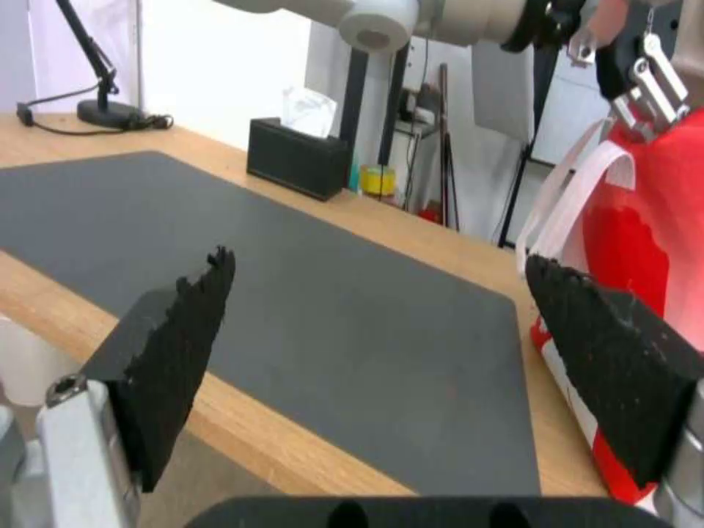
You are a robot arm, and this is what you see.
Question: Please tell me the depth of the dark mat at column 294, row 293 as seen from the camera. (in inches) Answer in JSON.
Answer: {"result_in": 18.6}

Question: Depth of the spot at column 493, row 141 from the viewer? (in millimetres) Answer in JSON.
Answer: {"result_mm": 2959}

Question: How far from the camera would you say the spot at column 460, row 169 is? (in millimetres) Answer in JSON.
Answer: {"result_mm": 3117}

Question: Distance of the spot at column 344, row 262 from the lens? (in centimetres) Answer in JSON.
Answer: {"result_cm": 57.3}

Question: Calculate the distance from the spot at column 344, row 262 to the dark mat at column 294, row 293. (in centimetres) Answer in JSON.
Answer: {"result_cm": 12.3}

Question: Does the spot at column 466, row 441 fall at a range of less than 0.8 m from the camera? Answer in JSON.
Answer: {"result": true}

